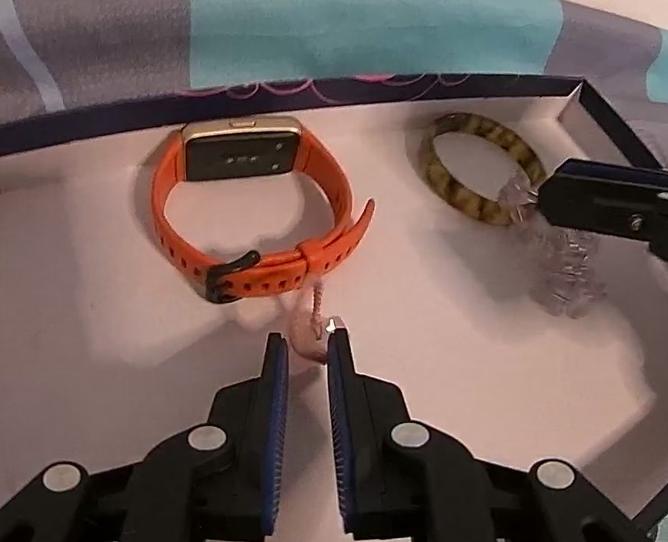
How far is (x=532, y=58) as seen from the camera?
0.945ft

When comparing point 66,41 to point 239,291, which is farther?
point 66,41

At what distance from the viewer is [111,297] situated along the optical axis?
0.134 metres

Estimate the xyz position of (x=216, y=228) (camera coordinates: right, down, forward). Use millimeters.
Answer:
(-40, -14, 156)

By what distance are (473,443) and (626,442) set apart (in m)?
0.068

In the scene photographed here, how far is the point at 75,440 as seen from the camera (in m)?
0.109

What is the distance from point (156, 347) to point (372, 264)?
0.251ft

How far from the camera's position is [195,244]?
0.151 metres

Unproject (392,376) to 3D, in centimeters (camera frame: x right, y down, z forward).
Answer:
(1.8, 3.2, 14.2)

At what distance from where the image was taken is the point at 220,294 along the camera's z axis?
13.7cm

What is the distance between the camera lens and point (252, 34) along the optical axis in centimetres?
20.7

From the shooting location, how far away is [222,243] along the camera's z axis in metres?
0.154

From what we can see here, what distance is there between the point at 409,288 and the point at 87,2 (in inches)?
7.17

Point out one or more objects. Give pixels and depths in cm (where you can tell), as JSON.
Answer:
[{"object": "tortoiseshell bangle", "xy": [481, 180]}, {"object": "clear crystal bracelet", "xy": [566, 268]}, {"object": "orange watch", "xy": [248, 199], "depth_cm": 16.6}]

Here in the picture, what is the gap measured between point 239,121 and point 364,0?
12.1 centimetres

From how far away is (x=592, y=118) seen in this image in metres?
0.228

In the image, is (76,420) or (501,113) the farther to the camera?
(501,113)

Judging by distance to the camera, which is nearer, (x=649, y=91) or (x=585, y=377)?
(x=585, y=377)
